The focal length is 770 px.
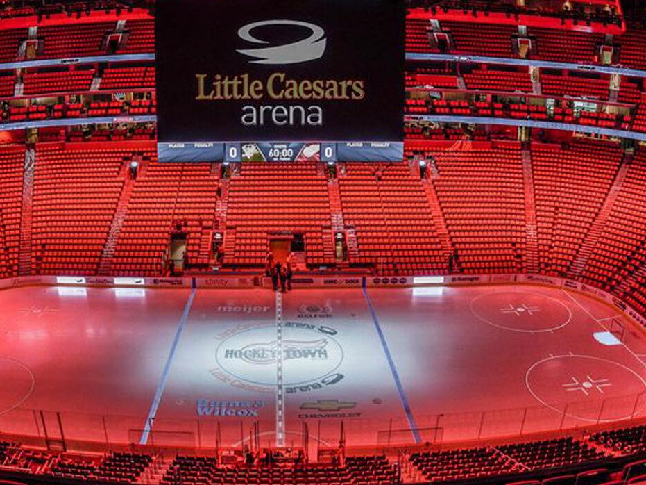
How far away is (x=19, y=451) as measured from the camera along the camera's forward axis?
18498mm

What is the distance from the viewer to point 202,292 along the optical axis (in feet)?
104

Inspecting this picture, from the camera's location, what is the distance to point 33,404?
22.1 metres

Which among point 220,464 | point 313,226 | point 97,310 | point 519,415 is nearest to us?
point 220,464

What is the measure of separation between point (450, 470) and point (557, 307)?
589 inches

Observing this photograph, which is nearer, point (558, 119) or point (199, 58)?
point (199, 58)

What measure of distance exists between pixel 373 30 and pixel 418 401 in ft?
34.9

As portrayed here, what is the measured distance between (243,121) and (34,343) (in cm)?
1185

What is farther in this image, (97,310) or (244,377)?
(97,310)

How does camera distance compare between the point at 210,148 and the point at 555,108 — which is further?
the point at 555,108

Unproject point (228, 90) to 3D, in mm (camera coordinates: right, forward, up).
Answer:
(-2494, 20175, 3985)

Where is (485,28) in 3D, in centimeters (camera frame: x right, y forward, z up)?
(822, 4013, 1089)

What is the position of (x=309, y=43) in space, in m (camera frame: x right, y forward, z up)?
(-0.36, 20.06, 5.16)

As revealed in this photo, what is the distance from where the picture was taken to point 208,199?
36083 millimetres

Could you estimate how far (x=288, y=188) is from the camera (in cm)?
3683

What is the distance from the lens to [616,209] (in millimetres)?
35857

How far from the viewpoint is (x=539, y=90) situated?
39.2m

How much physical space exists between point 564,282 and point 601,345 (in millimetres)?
6084

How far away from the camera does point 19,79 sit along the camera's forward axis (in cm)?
3797

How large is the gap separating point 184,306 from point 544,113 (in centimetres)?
1982

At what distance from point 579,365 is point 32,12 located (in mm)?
25047

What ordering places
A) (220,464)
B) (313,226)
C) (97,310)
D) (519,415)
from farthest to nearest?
(313,226) > (97,310) > (519,415) > (220,464)

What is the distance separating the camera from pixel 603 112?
3805 cm
